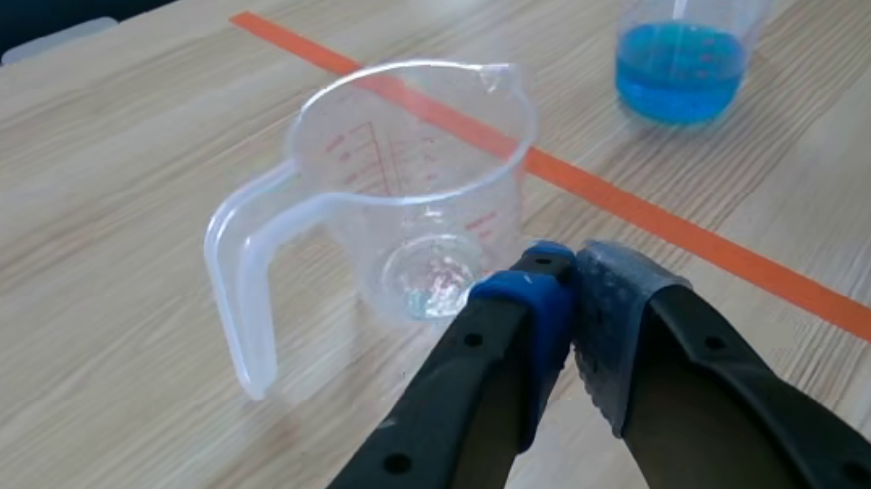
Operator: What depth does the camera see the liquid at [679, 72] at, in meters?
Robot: 0.356 m.
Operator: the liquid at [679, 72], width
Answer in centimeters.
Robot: 7.2 cm.
